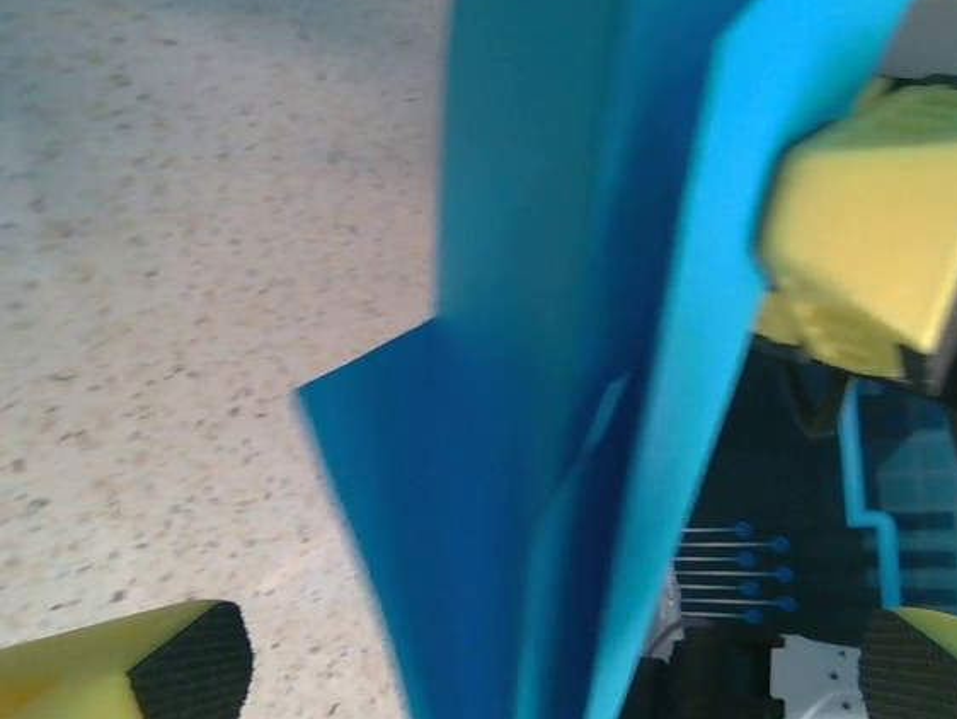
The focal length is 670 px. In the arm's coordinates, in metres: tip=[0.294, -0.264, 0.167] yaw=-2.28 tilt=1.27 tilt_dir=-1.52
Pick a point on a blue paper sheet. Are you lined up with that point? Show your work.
Blue paper sheet: pixel (675, 104)
Spot straight below the gripper: (553, 636)
Error right in the picture ≈ -0.018 m (measured in the arm's xy plane; from this camera angle, the point appears right of the landing spot)
Error up in the picture ≈ 0.067 m
Picture right, in the arm's axes = (cos(yaw), sin(yaw)) = (cos(-2.28), sin(-2.28)) = (-0.651, -0.759)
Picture up, in the arm's axes = (-sin(yaw), cos(yaw)) = (0.759, -0.651)
Move = error right × picture right + error up × picture up = -0.018 × (-0.651, -0.759) + 0.067 × (0.759, -0.651) = (0.063, -0.030) m
Goal = tip + move = (0.294, -0.264) + (0.063, -0.030) = (0.357, -0.294) m
Length of the move = √(0.063² + (-0.030)²) = 0.070 m
Lined up (within 0.02 m)? 0.070 ≥ 0.02, so no
